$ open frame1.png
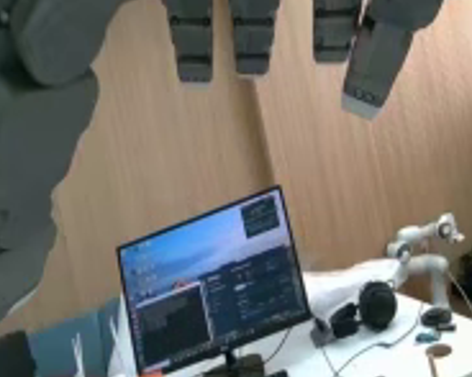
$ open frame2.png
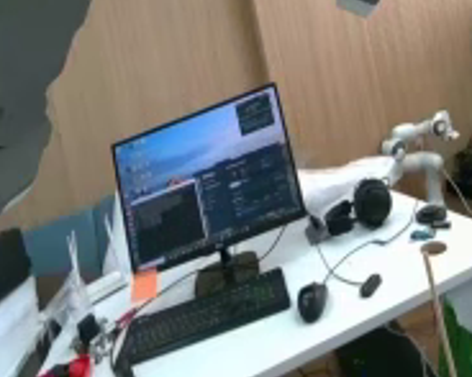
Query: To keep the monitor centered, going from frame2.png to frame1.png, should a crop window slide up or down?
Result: down
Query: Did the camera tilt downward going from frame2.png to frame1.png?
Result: no
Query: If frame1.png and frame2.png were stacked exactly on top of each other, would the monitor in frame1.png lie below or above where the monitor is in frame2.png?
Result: below
